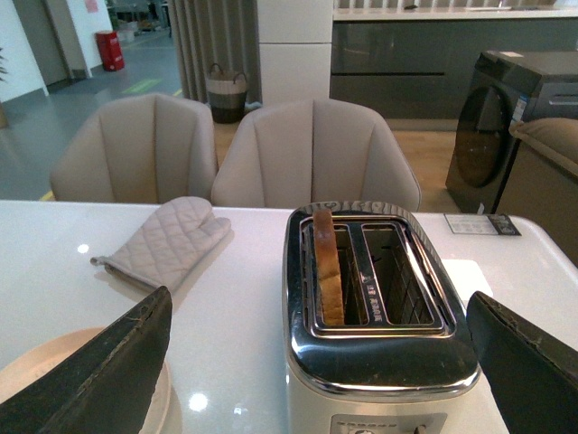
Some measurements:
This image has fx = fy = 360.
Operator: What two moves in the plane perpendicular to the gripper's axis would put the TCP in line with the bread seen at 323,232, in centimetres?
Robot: right: 2.2 centimetres; down: 9.9 centimetres
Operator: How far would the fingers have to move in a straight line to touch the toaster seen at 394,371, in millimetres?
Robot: 184 millimetres
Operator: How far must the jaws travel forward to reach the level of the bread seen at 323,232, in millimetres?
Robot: 196 millimetres
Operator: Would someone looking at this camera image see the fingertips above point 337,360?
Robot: yes
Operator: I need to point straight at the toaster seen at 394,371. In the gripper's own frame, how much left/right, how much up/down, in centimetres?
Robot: right: 6.5 centimetres; down: 14.7 centimetres
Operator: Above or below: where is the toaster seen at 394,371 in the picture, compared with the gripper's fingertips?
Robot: below
